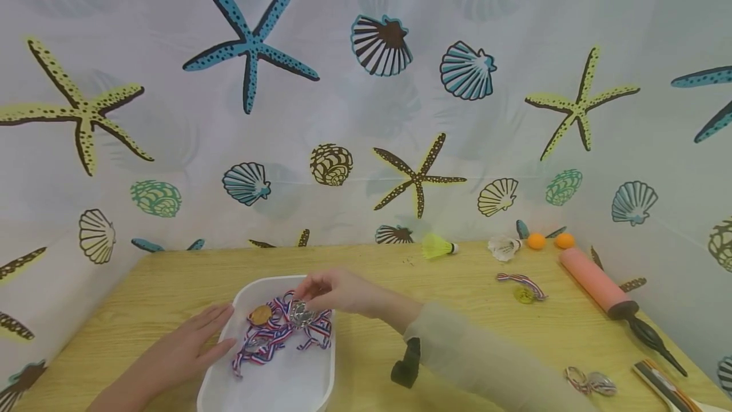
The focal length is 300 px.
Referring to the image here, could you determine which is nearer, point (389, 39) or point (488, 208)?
point (389, 39)

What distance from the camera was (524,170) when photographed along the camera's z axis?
64.1 cm

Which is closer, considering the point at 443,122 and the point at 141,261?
the point at 443,122

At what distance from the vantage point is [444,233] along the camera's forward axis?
2.329 feet

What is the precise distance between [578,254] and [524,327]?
231mm

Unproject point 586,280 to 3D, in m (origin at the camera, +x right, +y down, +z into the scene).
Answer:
(0.402, 0.170, 0.612)

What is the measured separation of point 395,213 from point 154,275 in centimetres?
52.0

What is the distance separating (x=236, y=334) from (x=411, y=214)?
0.41 metres

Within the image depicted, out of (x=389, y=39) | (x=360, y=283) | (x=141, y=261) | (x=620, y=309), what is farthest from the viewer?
(x=141, y=261)

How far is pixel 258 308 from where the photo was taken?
0.53m

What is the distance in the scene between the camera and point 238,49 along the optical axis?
1.524 ft

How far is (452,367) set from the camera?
0.33 metres

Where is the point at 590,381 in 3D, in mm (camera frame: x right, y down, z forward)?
(304, 294, 453)

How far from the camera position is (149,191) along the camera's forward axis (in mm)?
586

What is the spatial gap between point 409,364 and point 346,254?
0.37 m

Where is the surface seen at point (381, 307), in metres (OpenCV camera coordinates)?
(-0.006, 0.140, 0.371)

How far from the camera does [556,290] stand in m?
0.61

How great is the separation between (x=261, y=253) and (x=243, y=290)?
0.19 metres

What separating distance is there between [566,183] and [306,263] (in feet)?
1.97

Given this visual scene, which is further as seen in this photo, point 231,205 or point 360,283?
point 231,205

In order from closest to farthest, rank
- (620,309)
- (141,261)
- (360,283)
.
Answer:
(360,283), (620,309), (141,261)

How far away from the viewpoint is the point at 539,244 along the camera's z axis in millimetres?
713

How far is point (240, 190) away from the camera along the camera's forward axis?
61.0 centimetres
